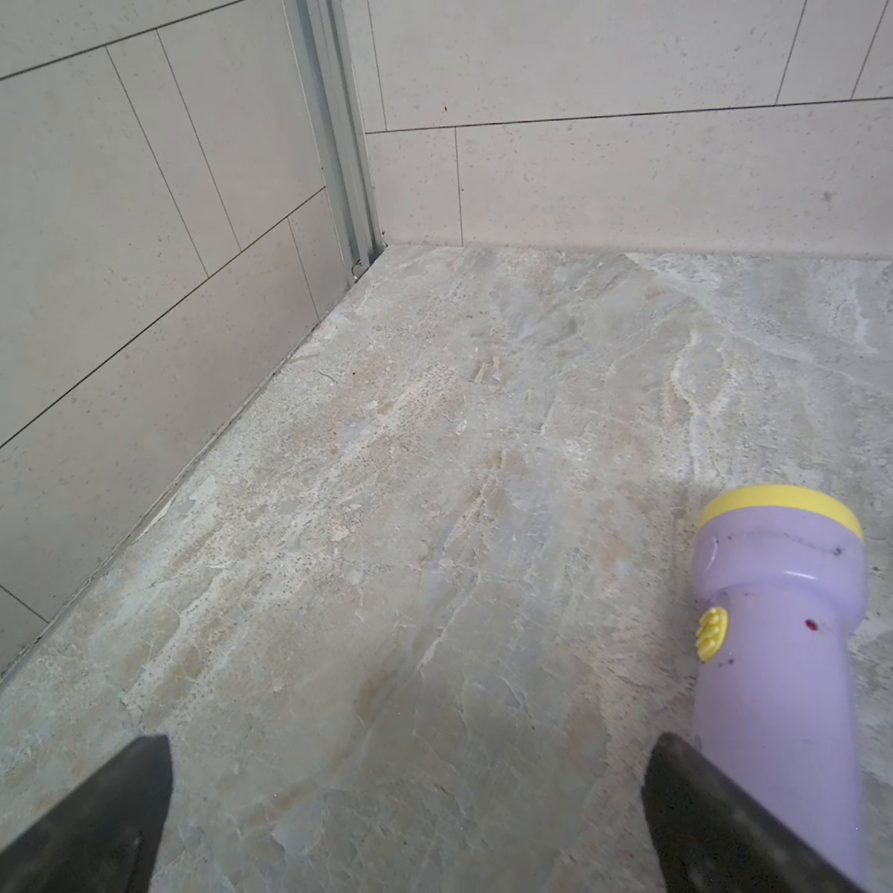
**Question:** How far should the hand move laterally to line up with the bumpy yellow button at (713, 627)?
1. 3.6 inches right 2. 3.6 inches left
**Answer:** 1

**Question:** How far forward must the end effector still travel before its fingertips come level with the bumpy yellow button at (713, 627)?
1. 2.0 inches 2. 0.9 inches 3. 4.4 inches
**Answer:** 1

